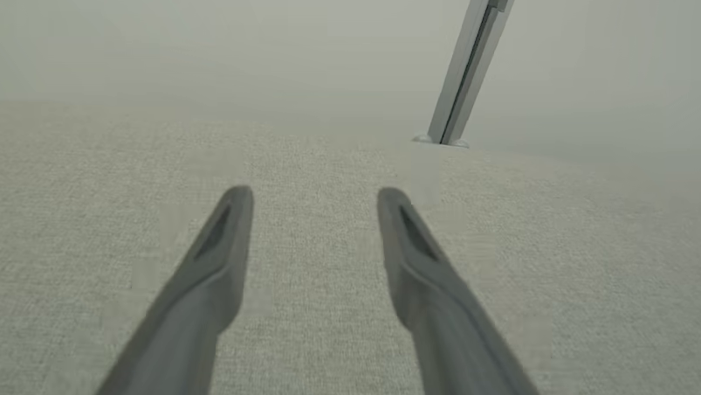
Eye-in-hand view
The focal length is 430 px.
Q: When you look at this photo, can you tell me which of the two, the spot at column 518, row 99 or the spot at column 646, row 379, is positioned farther away from the camera that took it?
a) the spot at column 518, row 99
b) the spot at column 646, row 379
A: a
Q: The spot at column 642, row 391 nearer to the lens than the spot at column 106, row 201?
a) No
b) Yes
A: b
Q: For the spot at column 613, row 12 and the spot at column 122, row 246, whose distance to the camera is larger?
a) the spot at column 122, row 246
b) the spot at column 613, row 12
A: b
Q: Work out how far the spot at column 364, row 239 is from the camera's viewpoint.
a) 0.075 m
b) 0.149 m
c) 0.578 m
d) 0.293 m
A: d
Q: what is distance between the spot at column 122, row 246 and the spot at column 518, row 99
a) 0.698 m
b) 2.792 m
c) 1.396 m
A: a
Q: What is the true 3D distance from the spot at column 613, row 12 to the spot at column 106, row 201?
a) 0.325 m
b) 0.500 m
c) 0.211 m
d) 0.768 m
A: d
